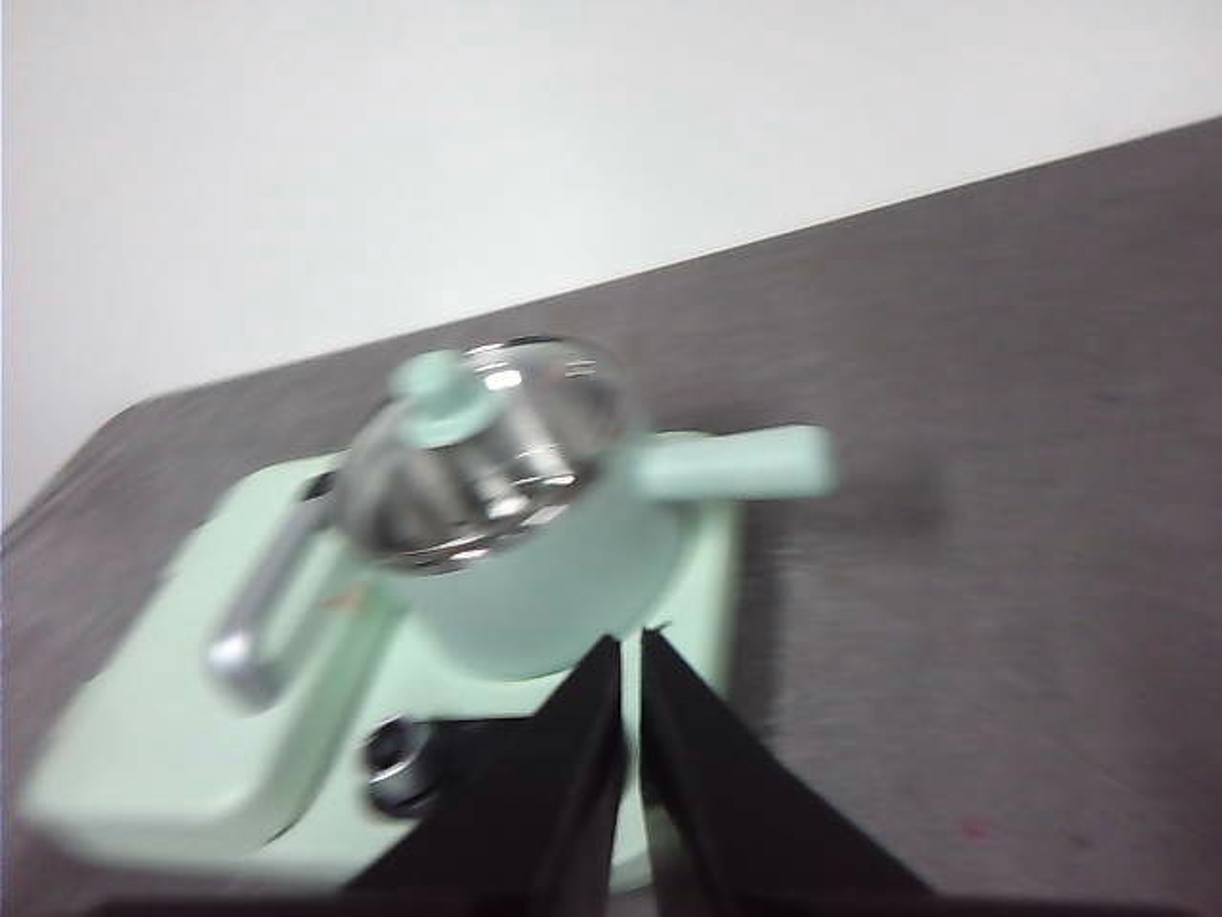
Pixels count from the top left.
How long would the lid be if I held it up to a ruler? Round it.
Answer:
15 centimetres
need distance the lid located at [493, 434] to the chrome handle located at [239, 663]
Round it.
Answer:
16 centimetres
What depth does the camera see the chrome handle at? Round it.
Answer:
40 centimetres
